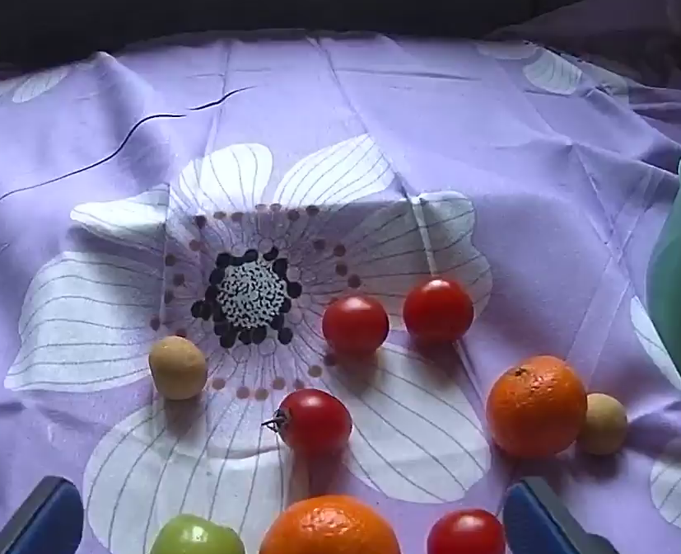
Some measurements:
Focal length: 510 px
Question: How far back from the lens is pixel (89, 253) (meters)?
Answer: The range from the camera to pixel (89, 253) is 0.236 meters.

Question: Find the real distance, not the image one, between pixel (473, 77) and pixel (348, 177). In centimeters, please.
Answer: As the crow flies, pixel (473, 77) to pixel (348, 177) is 24.0 centimeters.

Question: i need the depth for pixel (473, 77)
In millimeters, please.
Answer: Along the camera's viewing axis, pixel (473, 77) is 438 millimeters out.

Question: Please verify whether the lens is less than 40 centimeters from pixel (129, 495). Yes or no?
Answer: Yes.

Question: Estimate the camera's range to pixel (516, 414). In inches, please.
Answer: The distance from the camera to pixel (516, 414) is 7.1 inches.

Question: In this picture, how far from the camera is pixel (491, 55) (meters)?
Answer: In camera coordinates, pixel (491, 55) has a depth of 0.482 meters.

